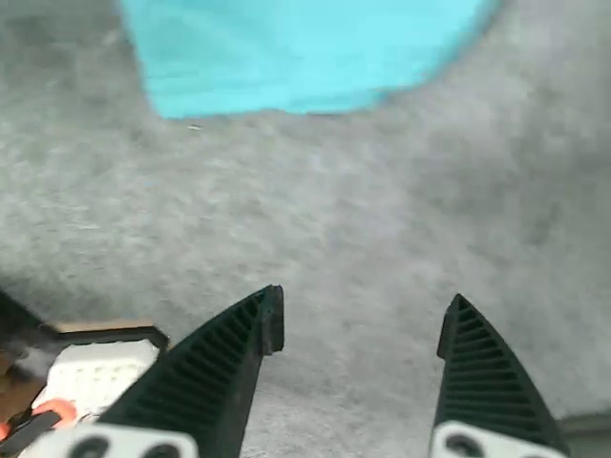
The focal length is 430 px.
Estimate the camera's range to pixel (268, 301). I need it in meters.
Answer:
Roughly 0.120 meters
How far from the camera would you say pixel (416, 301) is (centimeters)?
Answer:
Roughly 23.5 centimeters
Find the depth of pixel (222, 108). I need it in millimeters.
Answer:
Roughly 192 millimeters
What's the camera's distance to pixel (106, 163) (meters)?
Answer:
Roughly 0.205 meters
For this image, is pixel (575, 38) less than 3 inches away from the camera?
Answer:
No
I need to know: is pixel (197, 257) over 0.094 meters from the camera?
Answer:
Yes
